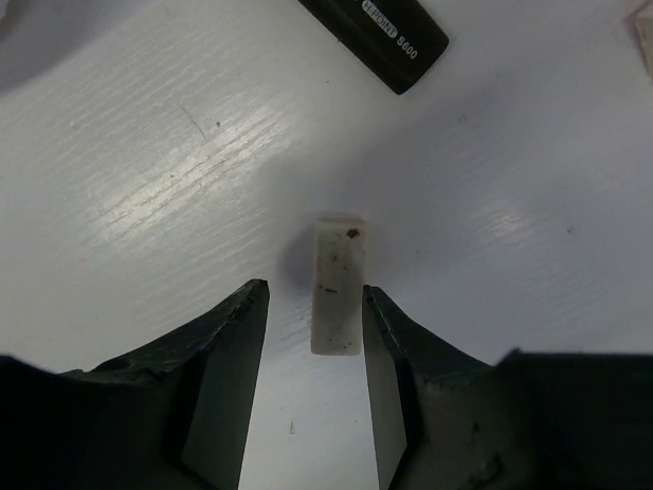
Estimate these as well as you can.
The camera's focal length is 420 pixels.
Input: Please tell me the depth of the spot at pixel (402, 181) as seen from the camera.
Output: In camera coordinates, the spot at pixel (402, 181) has a depth of 15.6cm.
Input: What's the distance to the spot at pixel (207, 228) from the camera position?
Output: The spot at pixel (207, 228) appears at a camera distance of 16.2cm.
Input: Is the gap between the camera and the spot at pixel (603, 293) smaller than 8cm?
Output: Nope
Input: Distance of the spot at pixel (325, 296) from the lens?
Output: Relative to the camera, the spot at pixel (325, 296) sits at a depth of 16.0cm.
Input: What's the depth of the spot at pixel (84, 210) in this frame?
Output: Along the camera's viewing axis, the spot at pixel (84, 210) is 16.1cm out.
Input: Calculate the distance from the spot at pixel (84, 210) to the spot at pixel (603, 293).
Output: From the spot at pixel (84, 210) to the spot at pixel (603, 293) it is 21.1cm.
